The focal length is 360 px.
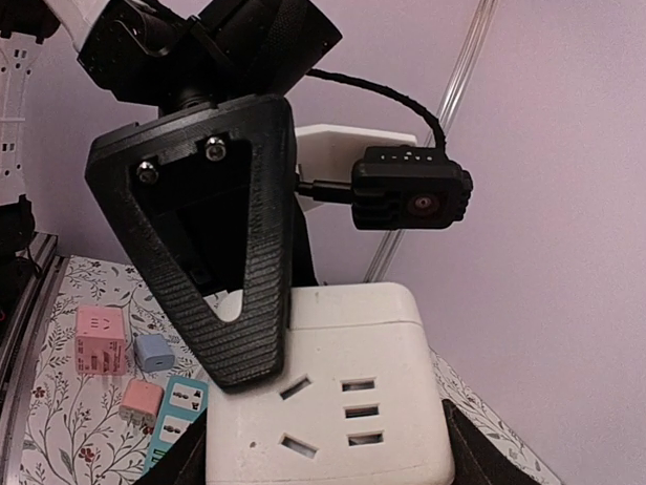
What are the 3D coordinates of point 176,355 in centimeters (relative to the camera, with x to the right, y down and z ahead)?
(-19.6, 15.1, 43.6)

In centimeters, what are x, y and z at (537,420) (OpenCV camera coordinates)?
(36.9, 30.8, 48.9)

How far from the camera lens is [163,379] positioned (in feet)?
1.27

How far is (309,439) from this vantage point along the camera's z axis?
0.218 feet

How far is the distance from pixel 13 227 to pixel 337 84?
23.41 inches

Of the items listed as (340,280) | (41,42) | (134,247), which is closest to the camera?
(134,247)

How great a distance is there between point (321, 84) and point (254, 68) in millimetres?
521

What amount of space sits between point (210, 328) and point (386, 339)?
0.04m

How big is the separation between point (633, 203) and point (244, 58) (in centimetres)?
59.1

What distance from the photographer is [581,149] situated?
19.86 inches

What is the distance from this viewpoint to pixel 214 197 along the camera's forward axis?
10.0cm

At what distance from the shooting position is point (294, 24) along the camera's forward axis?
0.16 metres

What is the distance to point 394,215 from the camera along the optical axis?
0.16 metres

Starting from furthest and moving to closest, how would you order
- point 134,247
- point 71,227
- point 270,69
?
point 71,227 > point 270,69 > point 134,247

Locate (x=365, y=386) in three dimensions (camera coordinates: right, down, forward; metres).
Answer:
(0.010, 0.033, 0.077)

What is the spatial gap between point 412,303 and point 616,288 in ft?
1.81

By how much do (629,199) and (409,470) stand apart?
605 mm

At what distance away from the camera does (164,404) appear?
0.32 meters

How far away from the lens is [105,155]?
0.291 ft

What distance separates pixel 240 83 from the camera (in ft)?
0.55

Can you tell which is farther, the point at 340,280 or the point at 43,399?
the point at 340,280

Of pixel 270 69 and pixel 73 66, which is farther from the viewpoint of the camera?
pixel 73 66

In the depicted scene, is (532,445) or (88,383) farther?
(532,445)
